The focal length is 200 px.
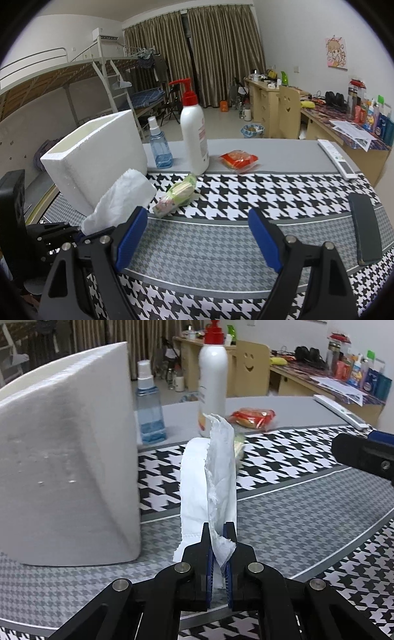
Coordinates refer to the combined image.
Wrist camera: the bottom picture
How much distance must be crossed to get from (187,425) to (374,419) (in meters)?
1.100

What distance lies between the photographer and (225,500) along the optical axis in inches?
4.85

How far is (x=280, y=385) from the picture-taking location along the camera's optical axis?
2.879 ft

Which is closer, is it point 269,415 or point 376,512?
point 376,512

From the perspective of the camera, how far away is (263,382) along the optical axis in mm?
955

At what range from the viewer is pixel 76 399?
7.3cm

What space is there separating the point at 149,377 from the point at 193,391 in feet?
8.247

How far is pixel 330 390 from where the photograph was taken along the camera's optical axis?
594 millimetres

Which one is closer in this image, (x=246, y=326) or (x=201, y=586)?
(x=201, y=586)

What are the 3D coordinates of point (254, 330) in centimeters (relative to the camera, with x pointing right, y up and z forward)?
(56.6, 160.8, 164.2)

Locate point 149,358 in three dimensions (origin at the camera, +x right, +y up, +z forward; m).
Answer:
(-0.906, 2.142, 3.047)

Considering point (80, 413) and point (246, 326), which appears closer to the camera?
point (80, 413)

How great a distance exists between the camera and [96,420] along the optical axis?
9.8 centimetres

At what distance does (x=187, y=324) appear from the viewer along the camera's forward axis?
278.9 cm

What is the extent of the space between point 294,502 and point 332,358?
118.1 centimetres

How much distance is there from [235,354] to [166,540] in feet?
4.309

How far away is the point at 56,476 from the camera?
0.089 m
